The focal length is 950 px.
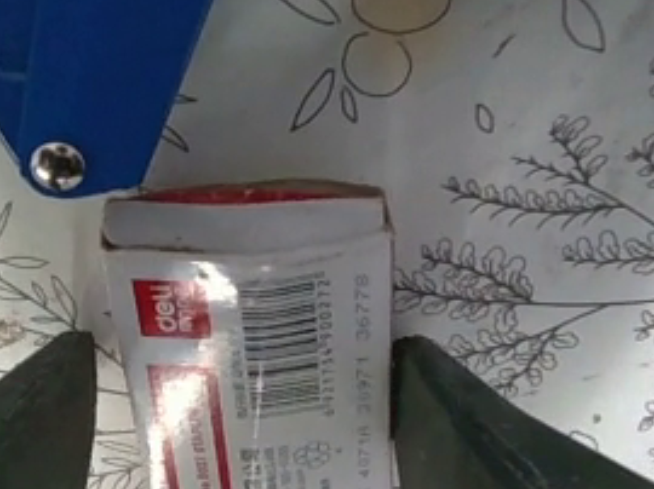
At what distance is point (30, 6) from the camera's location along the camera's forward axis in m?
0.09

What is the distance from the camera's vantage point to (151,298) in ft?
0.41

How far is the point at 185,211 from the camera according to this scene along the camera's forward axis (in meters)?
0.12

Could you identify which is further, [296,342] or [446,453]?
[296,342]

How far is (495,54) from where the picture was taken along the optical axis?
127 millimetres

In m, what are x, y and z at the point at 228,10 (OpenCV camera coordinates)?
(-0.013, -0.030, 0.121)

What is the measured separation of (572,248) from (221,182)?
0.05m

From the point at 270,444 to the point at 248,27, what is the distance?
0.06m

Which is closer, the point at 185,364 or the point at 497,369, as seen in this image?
the point at 185,364

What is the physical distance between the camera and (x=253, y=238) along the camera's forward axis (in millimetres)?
124

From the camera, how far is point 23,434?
0.325ft

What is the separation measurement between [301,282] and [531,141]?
0.125 feet

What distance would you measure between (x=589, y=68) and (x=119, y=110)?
65 mm

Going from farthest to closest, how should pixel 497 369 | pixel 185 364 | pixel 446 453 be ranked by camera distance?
pixel 497 369 > pixel 185 364 > pixel 446 453

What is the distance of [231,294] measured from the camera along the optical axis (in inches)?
4.96

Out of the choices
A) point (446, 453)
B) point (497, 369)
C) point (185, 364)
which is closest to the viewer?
point (446, 453)

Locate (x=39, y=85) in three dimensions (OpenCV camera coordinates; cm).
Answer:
(-3.0, -1.6, 9.5)

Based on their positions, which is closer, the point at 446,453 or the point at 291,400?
the point at 446,453

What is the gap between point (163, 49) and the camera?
0.314 feet

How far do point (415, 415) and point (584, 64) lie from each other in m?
0.05

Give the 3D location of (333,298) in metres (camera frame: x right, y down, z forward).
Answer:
(0.001, 0.007, 0.130)

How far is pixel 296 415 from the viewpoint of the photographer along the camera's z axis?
0.457ft
